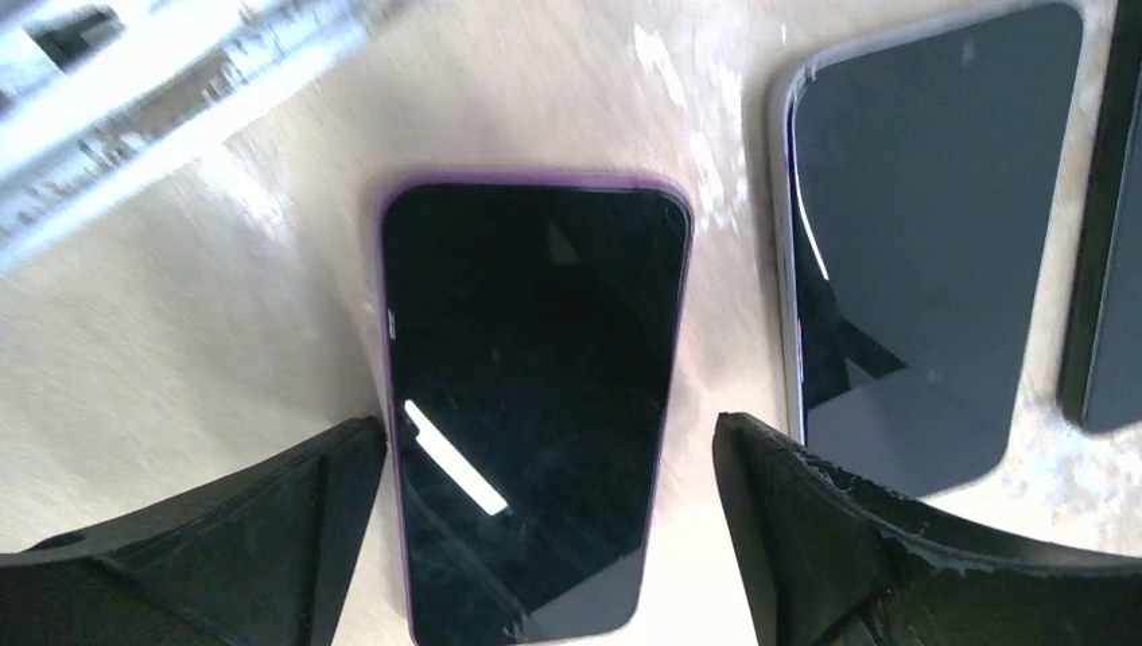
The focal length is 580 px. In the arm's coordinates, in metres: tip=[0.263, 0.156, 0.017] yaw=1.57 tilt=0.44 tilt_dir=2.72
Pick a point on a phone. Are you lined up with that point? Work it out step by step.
Phone: at (533, 261)
Where the gripper would land: (547, 419)
Error right in the picture ≈ -0.002 m
Error up in the picture ≈ 0.042 m
Picture right, in the arm's axes = (cos(yaw), sin(yaw)) = (cos(1.57), sin(1.57)) = (0.001, 1.000)
Picture up, in the arm's axes = (-sin(yaw), cos(yaw)) = (-1.000, 0.001)
Move = error right × picture right + error up × picture up = -0.002 × (0.001, 1.000) + 0.042 × (-1.000, 0.001) = (-0.042, -0.002) m
New position = tip + move = (0.263, 0.156) + (-0.042, -0.002) = (0.221, 0.154) m
Distance to move = √((-0.042)² + (-0.002)²) = 0.042 m
Lined up (within 0.02 m)? 0.042 ≥ 0.02, so no
